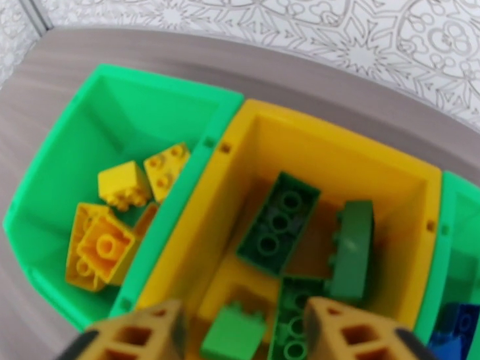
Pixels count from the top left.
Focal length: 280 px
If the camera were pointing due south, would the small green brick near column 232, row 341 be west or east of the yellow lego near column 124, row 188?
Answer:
west
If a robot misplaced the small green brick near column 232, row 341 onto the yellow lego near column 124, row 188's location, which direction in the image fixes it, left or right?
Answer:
right
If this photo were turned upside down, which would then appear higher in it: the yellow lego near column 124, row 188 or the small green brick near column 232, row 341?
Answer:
the small green brick
